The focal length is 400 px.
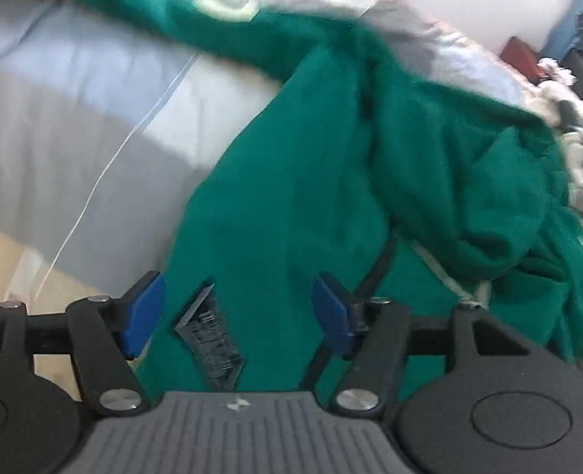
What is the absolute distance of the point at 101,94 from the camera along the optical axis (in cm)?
36.0

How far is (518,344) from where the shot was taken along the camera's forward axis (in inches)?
3.12

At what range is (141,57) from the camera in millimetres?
418

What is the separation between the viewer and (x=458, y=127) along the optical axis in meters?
0.48

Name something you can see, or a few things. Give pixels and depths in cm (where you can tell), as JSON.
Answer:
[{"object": "large green zip hoodie", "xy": [321, 151], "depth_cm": 38.4}, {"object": "black label", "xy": [211, 333]}]

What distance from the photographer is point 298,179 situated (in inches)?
13.82

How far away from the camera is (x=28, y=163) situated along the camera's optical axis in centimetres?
28.4

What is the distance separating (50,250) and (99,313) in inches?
8.31

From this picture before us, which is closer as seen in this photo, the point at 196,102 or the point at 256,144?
the point at 256,144

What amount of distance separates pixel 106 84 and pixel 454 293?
1.345ft

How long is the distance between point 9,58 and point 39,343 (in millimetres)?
409

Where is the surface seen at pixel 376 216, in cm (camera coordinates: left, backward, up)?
(-8.3, -38.6, 1.9)

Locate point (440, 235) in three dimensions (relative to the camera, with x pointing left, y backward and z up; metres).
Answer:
(-0.147, -0.377, -0.001)

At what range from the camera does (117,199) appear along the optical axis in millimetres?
306

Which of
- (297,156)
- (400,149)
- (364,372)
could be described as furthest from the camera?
(400,149)

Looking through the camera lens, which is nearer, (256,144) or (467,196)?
(256,144)

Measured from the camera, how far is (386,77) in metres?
0.52

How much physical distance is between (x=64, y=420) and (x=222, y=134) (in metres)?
0.37
